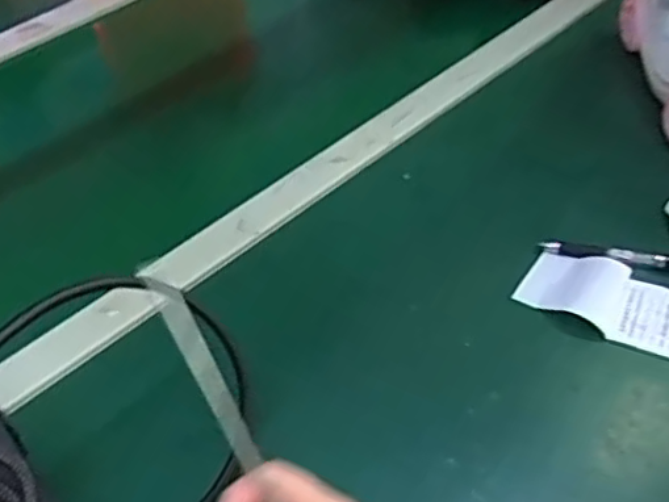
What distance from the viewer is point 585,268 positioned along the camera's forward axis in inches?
24.97

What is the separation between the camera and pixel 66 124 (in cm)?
135.7

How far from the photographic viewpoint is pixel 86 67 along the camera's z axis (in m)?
1.259

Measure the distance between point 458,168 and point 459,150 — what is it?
23mm

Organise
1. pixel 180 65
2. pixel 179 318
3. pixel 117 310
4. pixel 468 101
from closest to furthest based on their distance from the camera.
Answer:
pixel 179 318, pixel 117 310, pixel 468 101, pixel 180 65

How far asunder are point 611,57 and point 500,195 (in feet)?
0.850

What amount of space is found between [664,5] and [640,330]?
0.983ft

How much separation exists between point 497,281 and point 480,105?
0.792 feet

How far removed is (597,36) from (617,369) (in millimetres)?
403

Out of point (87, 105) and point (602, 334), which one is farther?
point (87, 105)

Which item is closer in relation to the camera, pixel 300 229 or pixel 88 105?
pixel 300 229

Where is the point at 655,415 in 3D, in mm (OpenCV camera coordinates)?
(227, 117, 568)

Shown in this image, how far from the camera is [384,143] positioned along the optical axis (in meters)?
0.743

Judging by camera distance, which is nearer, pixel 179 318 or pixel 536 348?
pixel 179 318

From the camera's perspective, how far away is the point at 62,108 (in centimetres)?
133.0

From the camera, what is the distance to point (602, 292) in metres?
0.616

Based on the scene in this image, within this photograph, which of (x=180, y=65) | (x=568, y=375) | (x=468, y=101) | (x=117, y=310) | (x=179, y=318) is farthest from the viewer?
(x=180, y=65)

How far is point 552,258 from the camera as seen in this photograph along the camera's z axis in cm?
64.2

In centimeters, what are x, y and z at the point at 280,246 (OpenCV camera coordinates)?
(-4.4, -0.4, 66.3)

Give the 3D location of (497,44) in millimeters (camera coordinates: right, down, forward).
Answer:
(162, -206, 799)

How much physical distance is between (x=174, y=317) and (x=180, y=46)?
0.916 m

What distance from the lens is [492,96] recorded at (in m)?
0.821

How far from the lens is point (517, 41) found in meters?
0.835
